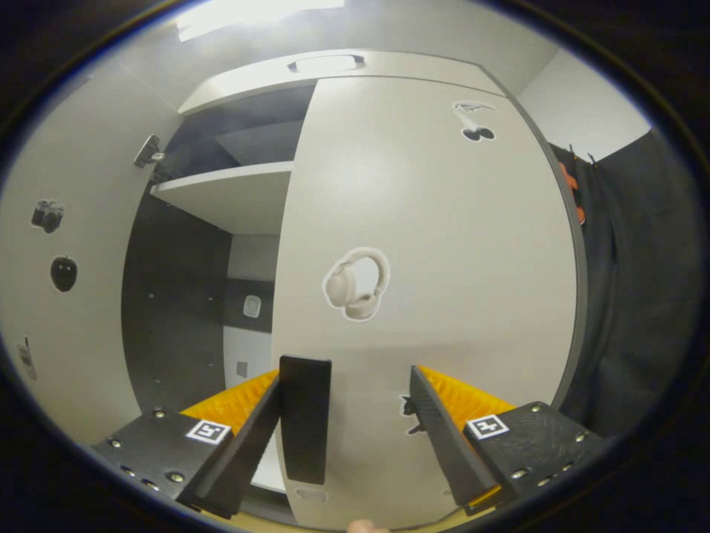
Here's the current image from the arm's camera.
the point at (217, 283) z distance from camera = 449 millimeters
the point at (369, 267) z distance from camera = 162 millimeters
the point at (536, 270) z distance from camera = 155 millimeters
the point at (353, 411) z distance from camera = 145 millimeters
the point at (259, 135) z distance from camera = 349 millimeters
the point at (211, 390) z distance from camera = 390 millimeters
